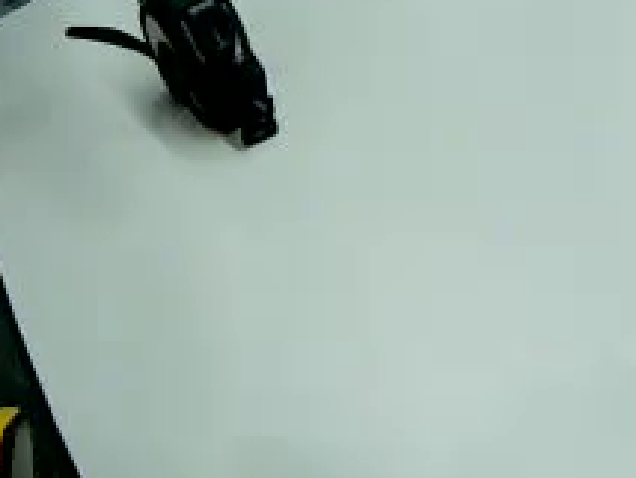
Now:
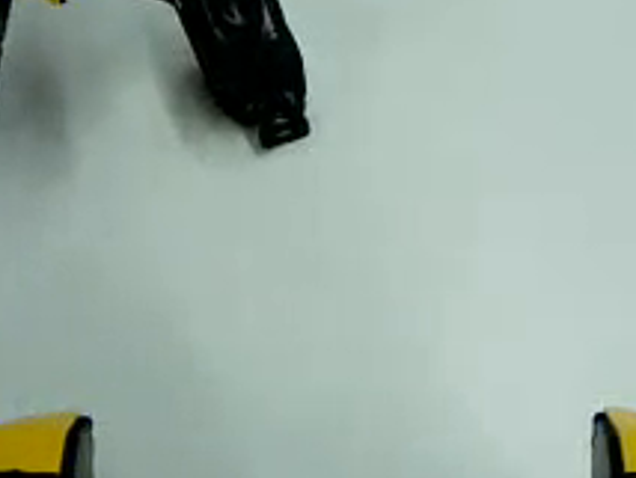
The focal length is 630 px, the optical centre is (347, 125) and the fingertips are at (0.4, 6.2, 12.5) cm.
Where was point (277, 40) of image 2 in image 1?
[244, 61]
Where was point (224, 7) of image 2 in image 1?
[207, 33]
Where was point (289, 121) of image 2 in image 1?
[263, 122]
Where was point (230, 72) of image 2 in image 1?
[205, 90]
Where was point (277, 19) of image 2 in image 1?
[244, 44]
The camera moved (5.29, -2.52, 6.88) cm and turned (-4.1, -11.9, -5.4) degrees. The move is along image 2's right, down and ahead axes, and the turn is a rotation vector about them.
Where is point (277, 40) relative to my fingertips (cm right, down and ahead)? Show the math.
Same point in image 1: (244, 61)
Lens distortion: small
Without the rotation = (244, 61) rotated by (4.1, 11.9, 5.4) degrees = (384, 13)
Disparity in x = 384 - 277 = 107 px
Pixels from centre = 384 - 347 = 37 px
Depth = (focal length * move right - pixels from centre * move ahead) / disparity = (630 * 5.29 - 37 * 6.88) / 107 = (3332.7 - 254.56) / 107 = 3078.14 / 107 = 28.8 cm
Right of the camera = (x - centre x) * depth / focal length = (277 - 347) * 28.8 / 630 = -3.2 cm
Down from the camera = (y - centre y) * depth / focal length = (40 - 125) * 28.8 / 630 = -3.9 cm
Offset = (right, down, depth) - fingertips = (-3.2, -3.9, 28.8) - (0.4, 6.2, 12.5) = (-3.6, -10.1, 16.3) cm
Would the fingertips close on that exact spot? no
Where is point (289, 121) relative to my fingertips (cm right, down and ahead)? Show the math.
Same point in image 1: (263, 122)
Lens distortion: small
Without the rotation = (263, 122) rotated by (4.1, 11.9, 5.4) degrees = (397, 75)
Disparity in x = 397 - 289 = 108 px
Pixels from centre = 397 - 347 = 50 px
Depth = (focal length * move right - pixels from centre * move ahead) / disparity = (630 * 5.29 - 50 * 6.88) / 108 = (3332.7 - 344) / 108 = 2988.7 / 108 = 27.7 cm
Right of the camera = (x - centre x) * depth / focal length = (289 - 347) * 27.7 / 630 = -2.6 cm
Down from the camera = (y - centre y) * depth / focal length = (121 - 125) * 27.7 / 630 = -0.2 cm
Offset = (right, down, depth) - fingertips = (-2.6, -0.2, 27.7) - (0.4, 6.2, 12.5) = (-3.0, -6.4, 15.2) cm
Would the fingertips close on that exact spot? no
